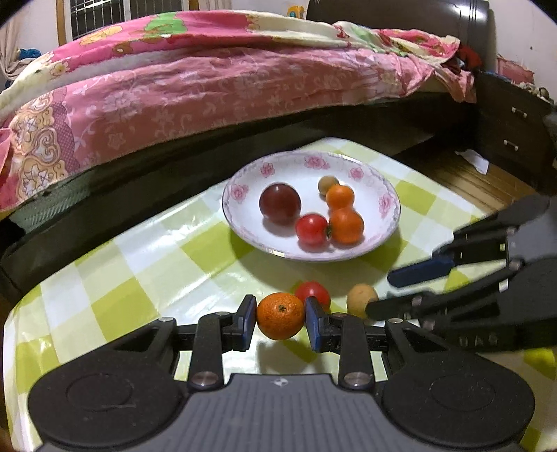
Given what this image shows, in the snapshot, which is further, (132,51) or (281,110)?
(281,110)

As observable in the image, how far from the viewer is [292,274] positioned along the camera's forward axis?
0.744 feet

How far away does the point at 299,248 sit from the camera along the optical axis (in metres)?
0.238

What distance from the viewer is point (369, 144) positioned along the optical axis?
510 millimetres

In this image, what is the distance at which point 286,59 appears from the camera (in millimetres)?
312

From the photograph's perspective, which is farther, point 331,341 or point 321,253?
point 321,253

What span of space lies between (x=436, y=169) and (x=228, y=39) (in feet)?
3.226

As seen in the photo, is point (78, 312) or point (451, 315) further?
point (78, 312)

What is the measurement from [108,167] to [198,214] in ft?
0.411

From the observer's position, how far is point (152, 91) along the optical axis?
0.230 meters

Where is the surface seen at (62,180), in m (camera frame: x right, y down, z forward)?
(-0.241, -0.067, 0.206)

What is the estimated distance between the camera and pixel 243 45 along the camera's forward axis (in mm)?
291

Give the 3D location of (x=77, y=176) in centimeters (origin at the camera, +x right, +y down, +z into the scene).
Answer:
(-23.1, -7.3, 22.1)

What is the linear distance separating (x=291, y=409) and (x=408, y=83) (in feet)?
2.264

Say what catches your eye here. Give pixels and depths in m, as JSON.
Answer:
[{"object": "orange tangerine", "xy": [280, 315], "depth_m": 0.143}]

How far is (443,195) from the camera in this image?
0.989 feet

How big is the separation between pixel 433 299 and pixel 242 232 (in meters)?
0.157

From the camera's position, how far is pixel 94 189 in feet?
0.785
